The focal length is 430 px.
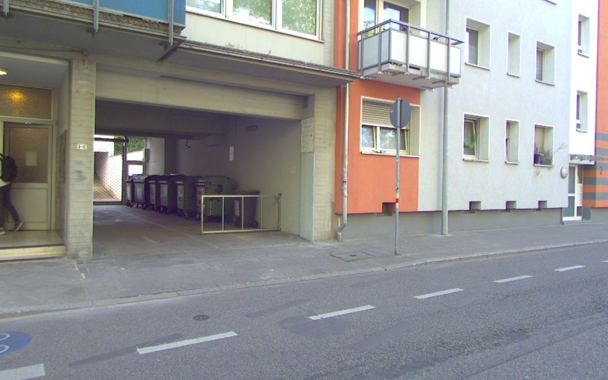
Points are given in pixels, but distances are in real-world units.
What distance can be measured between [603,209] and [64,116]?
20.3 metres

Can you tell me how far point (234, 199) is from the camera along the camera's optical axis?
1225 cm

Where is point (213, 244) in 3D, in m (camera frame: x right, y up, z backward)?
(-1.87, -1.08, -8.73)

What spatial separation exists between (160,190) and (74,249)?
30.1 ft

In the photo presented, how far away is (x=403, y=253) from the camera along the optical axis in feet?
29.6

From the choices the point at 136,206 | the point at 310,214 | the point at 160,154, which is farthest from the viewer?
the point at 160,154

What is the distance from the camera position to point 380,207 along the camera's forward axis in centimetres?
1173

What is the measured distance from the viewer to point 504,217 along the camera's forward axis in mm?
14788

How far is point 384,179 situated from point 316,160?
6.97 feet

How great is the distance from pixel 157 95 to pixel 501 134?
35.6 ft

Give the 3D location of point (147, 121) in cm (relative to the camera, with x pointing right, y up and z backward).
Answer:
(-485, 202, -1279)

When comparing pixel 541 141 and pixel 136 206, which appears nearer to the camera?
pixel 541 141

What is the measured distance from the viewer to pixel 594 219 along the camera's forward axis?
58.4ft

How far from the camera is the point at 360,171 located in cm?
1077

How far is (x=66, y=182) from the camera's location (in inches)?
277

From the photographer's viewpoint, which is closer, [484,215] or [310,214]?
[310,214]

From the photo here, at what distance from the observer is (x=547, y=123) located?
15.9m

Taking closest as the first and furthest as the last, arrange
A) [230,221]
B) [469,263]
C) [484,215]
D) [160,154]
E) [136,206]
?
[469,263]
[230,221]
[484,215]
[136,206]
[160,154]

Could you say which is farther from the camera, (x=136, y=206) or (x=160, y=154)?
(x=160, y=154)

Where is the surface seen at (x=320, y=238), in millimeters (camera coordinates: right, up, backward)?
(355, -1097, -10199)

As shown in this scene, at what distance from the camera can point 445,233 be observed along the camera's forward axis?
475 inches

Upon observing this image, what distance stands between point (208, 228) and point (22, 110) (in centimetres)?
483

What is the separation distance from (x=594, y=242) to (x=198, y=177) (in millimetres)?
11203
